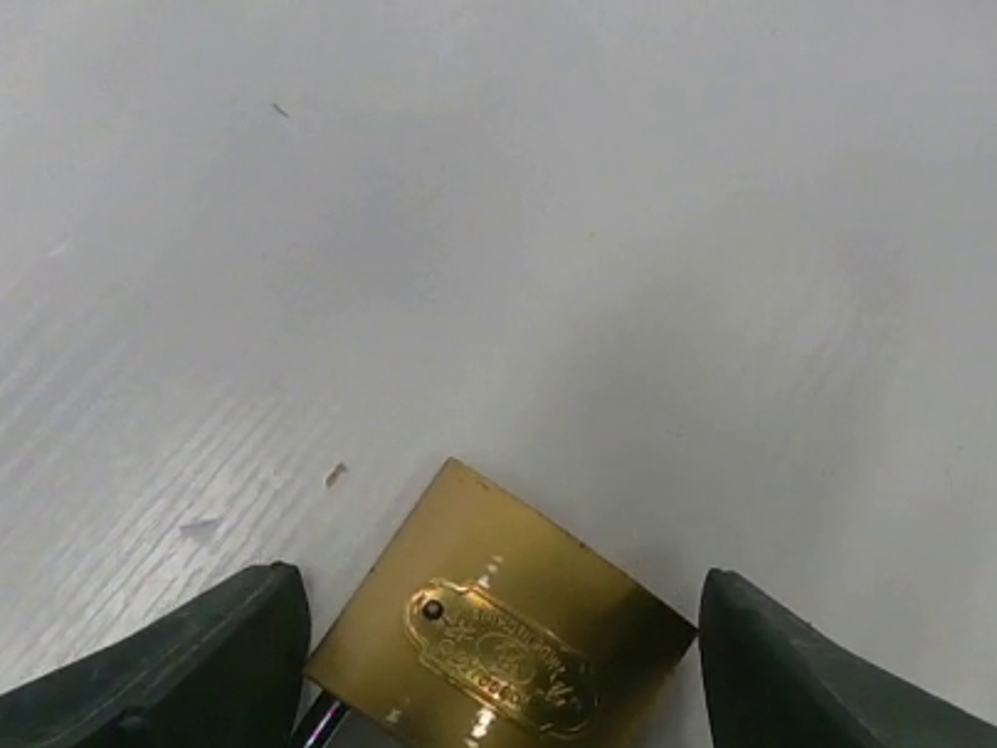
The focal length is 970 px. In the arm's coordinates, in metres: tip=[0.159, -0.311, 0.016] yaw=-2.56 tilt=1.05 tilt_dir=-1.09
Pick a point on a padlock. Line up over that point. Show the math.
Padlock: pixel (494, 643)
Spot straight below the gripper: (499, 583)
Gap right in the image ≈ -0.002 m
Gap up in the image ≈ -0.008 m
Image right, in the arm's axes = (cos(yaw), sin(yaw)) = (cos(-2.56), sin(-2.56)) = (-0.836, -0.549)
Image up, in the arm's axes = (-sin(yaw), cos(yaw)) = (0.549, -0.836)
Move = gap right × image right + gap up × image up = -0.002 × (-0.836, -0.549) + (-0.008) × (0.549, -0.836) = (-0.003, 0.008) m
Target = tip + move = (0.159, -0.311) + (-0.003, 0.008) = (0.156, -0.303) m
Distance to move = √((-0.003)² + 0.008²) = 0.009 m
Lined up before the move (within 0.02 m)? 0.009 < 0.02, so yes
